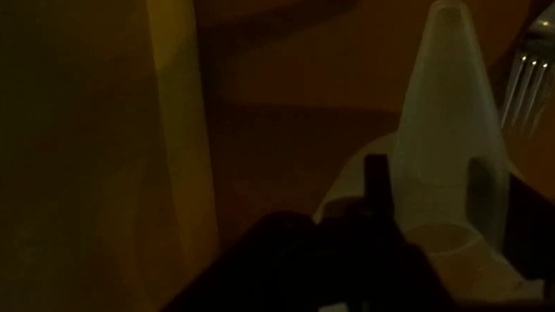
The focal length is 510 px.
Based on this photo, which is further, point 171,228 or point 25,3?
point 171,228

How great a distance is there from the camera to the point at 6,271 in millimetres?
205

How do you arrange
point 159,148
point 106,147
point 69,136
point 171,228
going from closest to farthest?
point 69,136 → point 106,147 → point 159,148 → point 171,228

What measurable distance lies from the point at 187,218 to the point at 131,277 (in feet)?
0.175

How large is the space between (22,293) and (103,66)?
0.313 ft

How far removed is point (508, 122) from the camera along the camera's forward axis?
0.847ft

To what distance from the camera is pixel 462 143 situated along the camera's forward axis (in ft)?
0.553

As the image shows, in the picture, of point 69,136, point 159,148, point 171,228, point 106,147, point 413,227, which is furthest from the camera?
point 171,228

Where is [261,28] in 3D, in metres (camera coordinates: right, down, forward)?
(-0.009, -0.071, 0.282)

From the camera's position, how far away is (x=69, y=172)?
0.734ft

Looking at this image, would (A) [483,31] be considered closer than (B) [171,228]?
Yes

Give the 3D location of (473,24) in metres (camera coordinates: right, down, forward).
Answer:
(0.097, -0.065, 0.242)

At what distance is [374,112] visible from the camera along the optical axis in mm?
283

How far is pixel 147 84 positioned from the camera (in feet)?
0.859

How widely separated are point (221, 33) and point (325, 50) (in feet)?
0.197

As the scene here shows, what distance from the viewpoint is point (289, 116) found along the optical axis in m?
0.302

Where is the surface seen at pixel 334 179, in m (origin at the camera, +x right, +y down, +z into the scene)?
(0.035, 0.014, 0.312)

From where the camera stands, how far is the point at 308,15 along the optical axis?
0.270 m

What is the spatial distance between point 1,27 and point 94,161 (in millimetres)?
72

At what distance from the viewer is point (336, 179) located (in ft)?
1.016

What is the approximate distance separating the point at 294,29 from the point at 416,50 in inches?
2.63

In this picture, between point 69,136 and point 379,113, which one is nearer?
point 69,136

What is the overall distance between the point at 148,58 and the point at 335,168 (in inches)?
4.84
